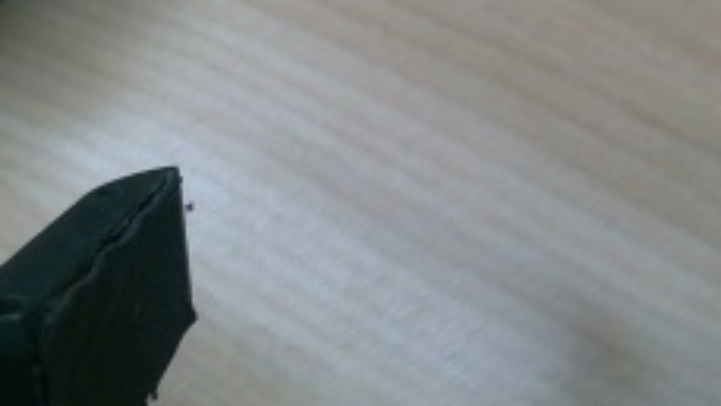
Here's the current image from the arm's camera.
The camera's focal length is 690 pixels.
Checking: how far is the surface at column 357, row 240 from my camera right now in cm?
Looking through the camera, the surface at column 357, row 240 is about 13.3 centimeters away.
Checking: how far is the surface at column 467, row 64 from my camera right now in cm?
Looking through the camera, the surface at column 467, row 64 is about 14.7 centimeters away.
Checking: how far is the surface at column 439, row 140 from my camera right now in cm?
Looking through the camera, the surface at column 439, row 140 is about 14.1 centimeters away.
